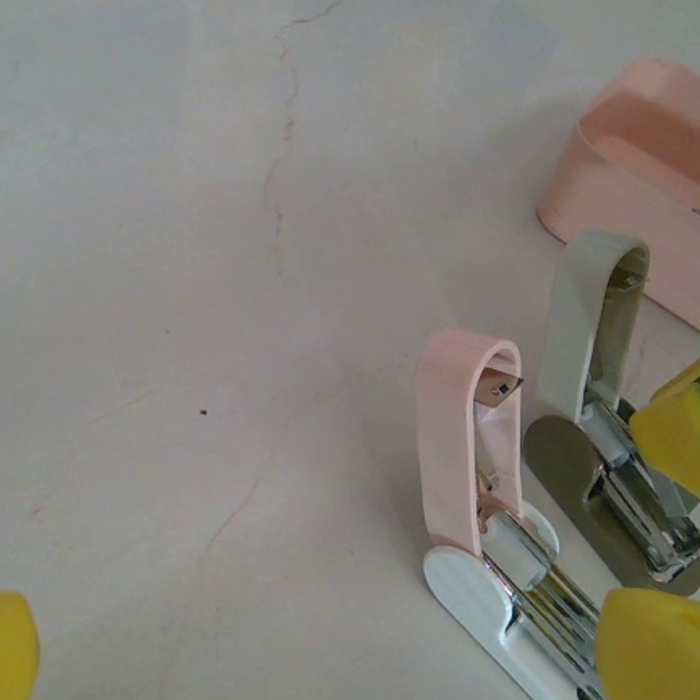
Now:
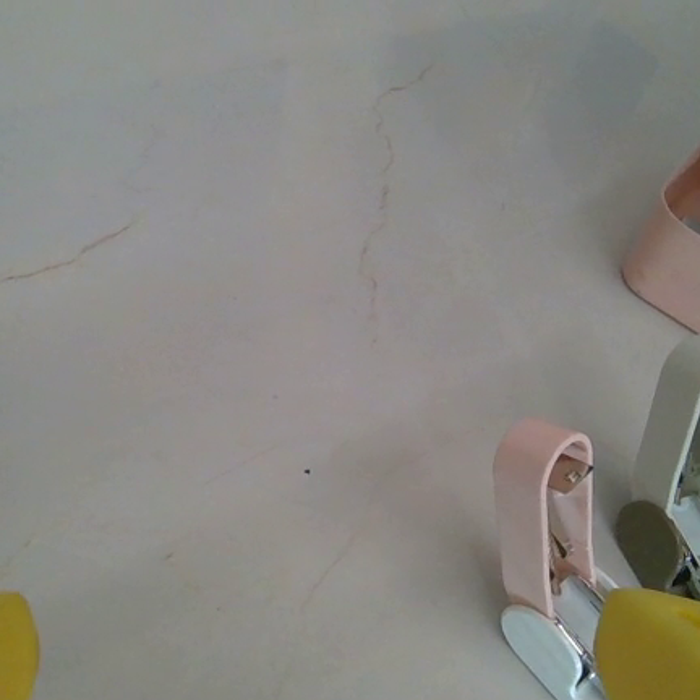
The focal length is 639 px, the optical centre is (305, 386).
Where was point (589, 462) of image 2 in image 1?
[517, 374]
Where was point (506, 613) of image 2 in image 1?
[429, 556]
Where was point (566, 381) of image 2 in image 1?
[483, 318]
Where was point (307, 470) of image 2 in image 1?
[203, 411]
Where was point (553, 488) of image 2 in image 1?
[480, 403]
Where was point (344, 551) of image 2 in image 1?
[246, 500]
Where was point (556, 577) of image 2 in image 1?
[482, 513]
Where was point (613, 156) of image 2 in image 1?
[523, 101]
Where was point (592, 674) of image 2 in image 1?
[522, 617]
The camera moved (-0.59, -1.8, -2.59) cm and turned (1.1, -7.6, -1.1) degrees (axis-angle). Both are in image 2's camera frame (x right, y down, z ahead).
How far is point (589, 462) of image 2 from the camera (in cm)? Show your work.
Match in image 1: (517, 374)
Lens distortion: small
Corrected for the turn = (517, 374) rotated by (-1.1, 7.6, 1.1) degrees = (616, 391)
Shift in y = 391 - 462 = -71 px
Pixels from centre = 391 - 386 = 5 px
Depth = (focal length × move down - pixels from centre × move ahead) / shift = (639 × (-1.8) - 5 × (-2.59)) / (-71) = (-1150.2 - (-12.95)) / (-71) = -1137.25 / (-71) = 16.0 cm
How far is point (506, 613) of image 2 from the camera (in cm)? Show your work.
Match in image 1: (429, 556)
Lens distortion: small
Corrected for the turn = (429, 556) rotated by (-1.1, 7.6, 1.1) degrees = (517, 579)
Shift in y = 579 - 613 = -34 px
Pixels from centre = 579 - 386 = 193 px
Depth = (focal length × move down - pixels from centre × move ahead) / shift = (639 × (-1.8) - 193 × (-2.59)) / (-34) = (-1150.2 - (-499.87)) / (-34) = -650.33 / (-34) = 19.1 cm
